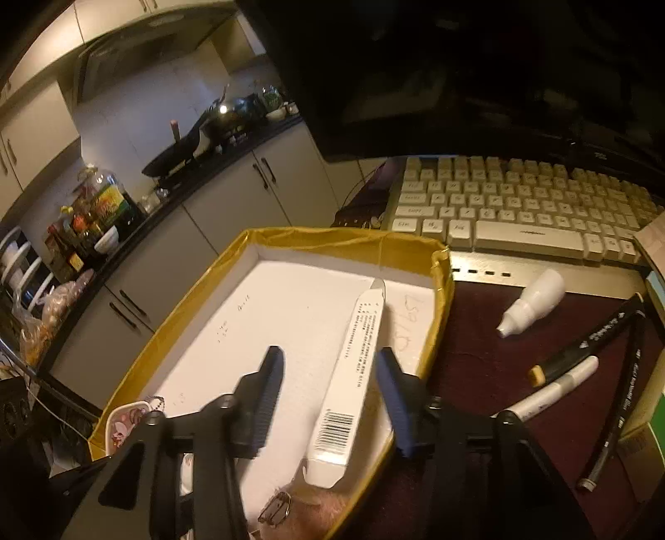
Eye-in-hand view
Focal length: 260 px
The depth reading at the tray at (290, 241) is twenty-six centimetres.
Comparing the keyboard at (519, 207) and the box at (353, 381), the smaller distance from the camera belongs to the box.
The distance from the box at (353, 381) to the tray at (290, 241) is seventeen centimetres.
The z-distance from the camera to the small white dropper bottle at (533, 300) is thirteen centimetres.
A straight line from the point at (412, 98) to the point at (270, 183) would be ninety-five centimetres long.
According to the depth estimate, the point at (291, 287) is twenty-five centimetres from the camera.
